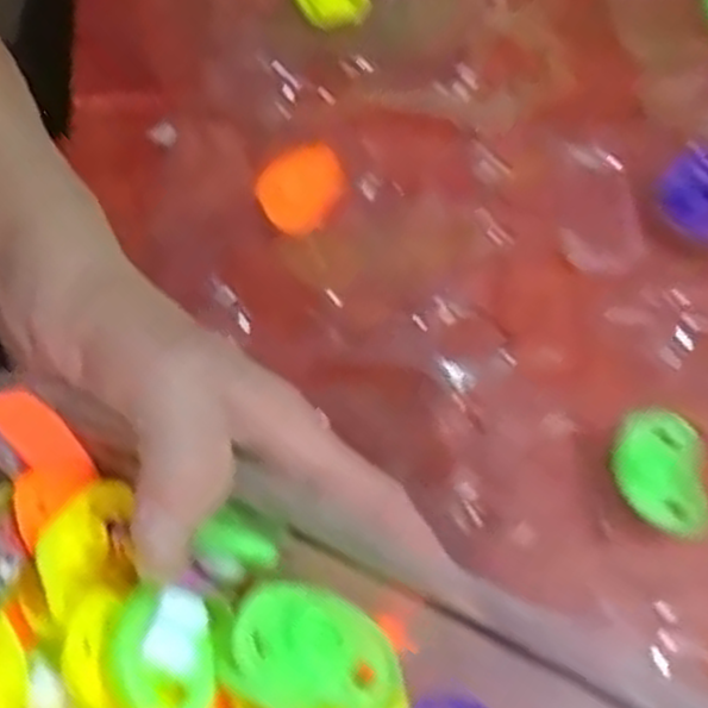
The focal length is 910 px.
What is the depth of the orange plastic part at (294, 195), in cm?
42.6
